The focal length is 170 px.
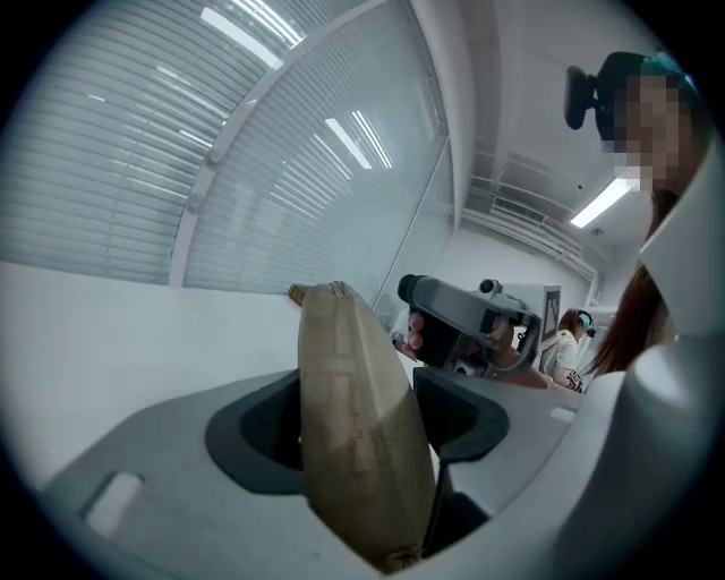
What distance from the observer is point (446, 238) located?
2.62 metres

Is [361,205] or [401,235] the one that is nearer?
[361,205]

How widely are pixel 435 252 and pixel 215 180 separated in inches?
96.32

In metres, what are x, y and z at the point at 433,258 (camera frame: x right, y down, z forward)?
(1.017, -0.398, 2.336)

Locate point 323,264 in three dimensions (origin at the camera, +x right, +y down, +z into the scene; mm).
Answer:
(-155, -88, 669)

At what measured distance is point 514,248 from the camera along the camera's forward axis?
2.75 metres

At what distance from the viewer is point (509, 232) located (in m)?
2.53

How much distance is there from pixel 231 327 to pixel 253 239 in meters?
0.25

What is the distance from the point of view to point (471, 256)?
305.7 cm

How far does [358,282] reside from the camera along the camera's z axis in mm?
940

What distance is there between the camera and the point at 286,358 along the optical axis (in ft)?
0.94

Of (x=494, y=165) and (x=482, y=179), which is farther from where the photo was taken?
(x=482, y=179)

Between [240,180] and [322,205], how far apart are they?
275 millimetres

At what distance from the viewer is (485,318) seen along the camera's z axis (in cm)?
12.0

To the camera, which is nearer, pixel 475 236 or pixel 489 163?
pixel 489 163

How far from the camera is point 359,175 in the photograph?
60.6 centimetres

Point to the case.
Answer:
(357,420)

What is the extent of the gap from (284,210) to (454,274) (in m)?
3.36
